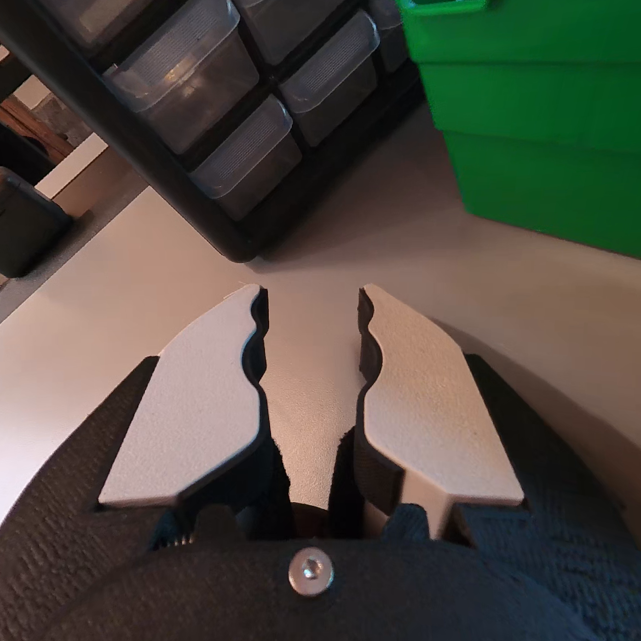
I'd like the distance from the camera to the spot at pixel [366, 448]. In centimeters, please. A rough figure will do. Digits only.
7
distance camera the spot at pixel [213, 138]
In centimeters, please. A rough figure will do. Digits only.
17
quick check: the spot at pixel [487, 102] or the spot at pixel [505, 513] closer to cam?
spot at pixel [505, 513]
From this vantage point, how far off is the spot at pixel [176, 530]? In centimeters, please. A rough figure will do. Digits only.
6
